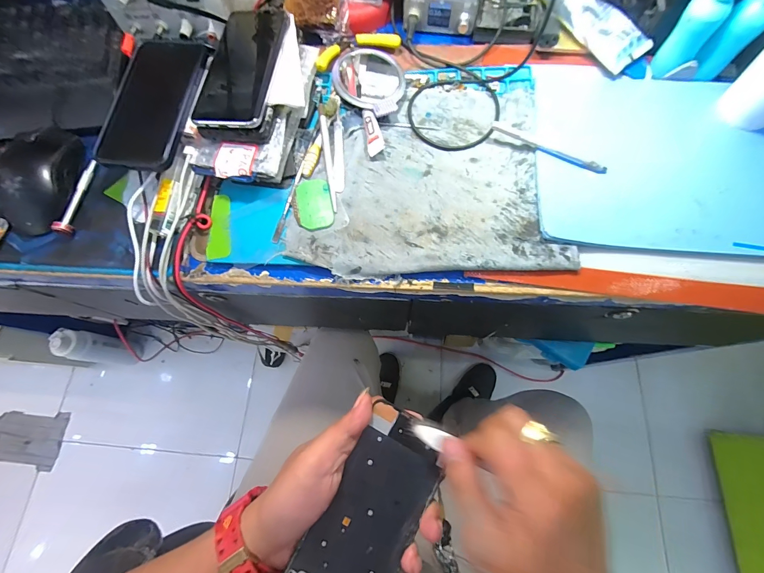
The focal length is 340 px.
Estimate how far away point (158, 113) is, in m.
0.35
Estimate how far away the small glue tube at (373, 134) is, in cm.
37.2
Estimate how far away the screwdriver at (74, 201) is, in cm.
36.9
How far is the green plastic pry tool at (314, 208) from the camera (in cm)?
35.8
